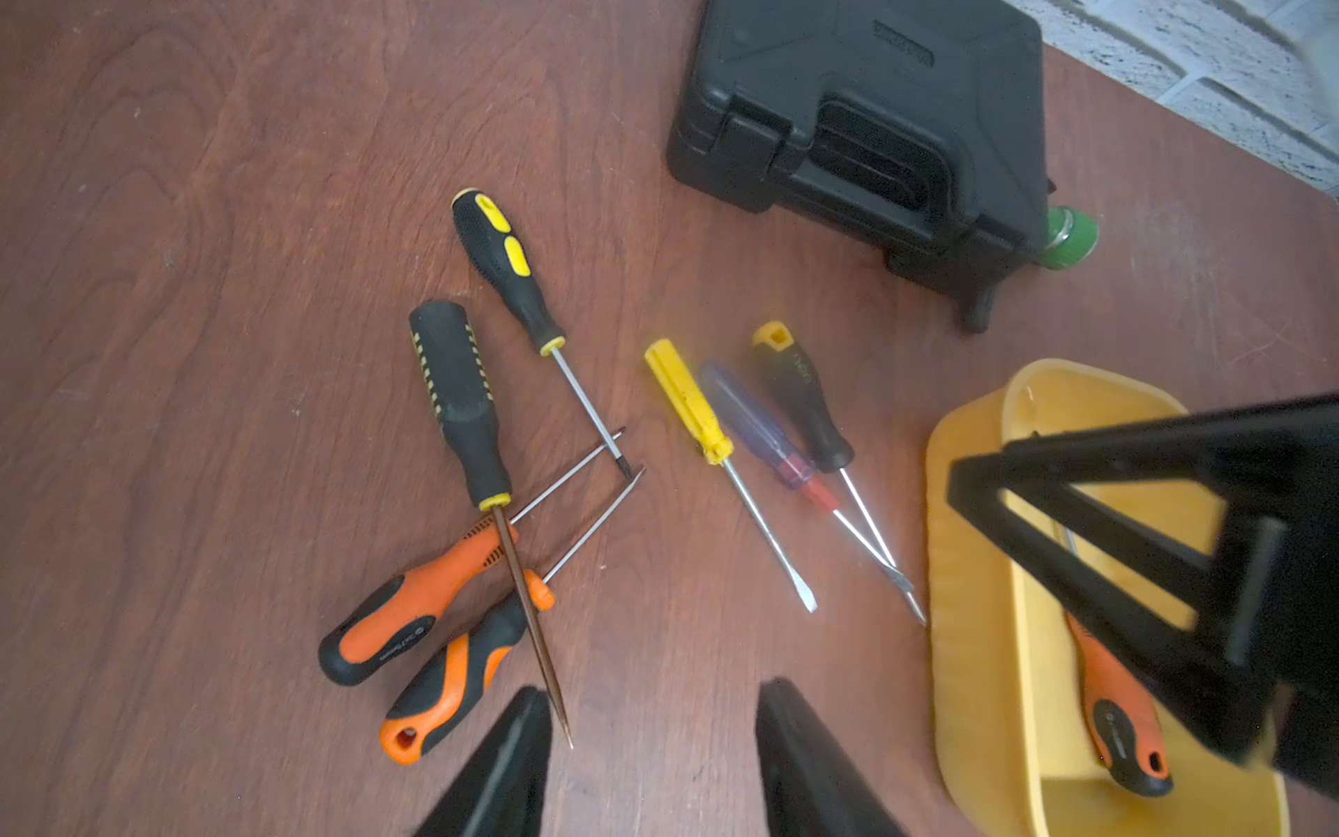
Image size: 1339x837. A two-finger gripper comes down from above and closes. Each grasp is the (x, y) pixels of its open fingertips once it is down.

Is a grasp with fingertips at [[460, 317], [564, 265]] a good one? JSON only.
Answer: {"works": false, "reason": "blocked"}

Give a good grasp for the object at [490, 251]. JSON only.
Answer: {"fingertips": [[513, 357], [575, 324]]}

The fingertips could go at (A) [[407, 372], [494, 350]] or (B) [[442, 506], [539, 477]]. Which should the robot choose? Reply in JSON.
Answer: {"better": "B", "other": "off_balance"}

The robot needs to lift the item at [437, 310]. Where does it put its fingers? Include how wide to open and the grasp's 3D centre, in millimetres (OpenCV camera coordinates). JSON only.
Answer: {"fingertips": [[447, 509], [534, 478]], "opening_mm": 40, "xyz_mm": [-78, 28, 219]}

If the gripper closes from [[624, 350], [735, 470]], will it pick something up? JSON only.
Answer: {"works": true}

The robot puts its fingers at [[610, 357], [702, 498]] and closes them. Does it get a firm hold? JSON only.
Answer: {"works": false, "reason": "misses"}

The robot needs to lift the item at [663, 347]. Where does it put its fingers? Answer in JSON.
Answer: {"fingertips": [[636, 400], [692, 354]]}

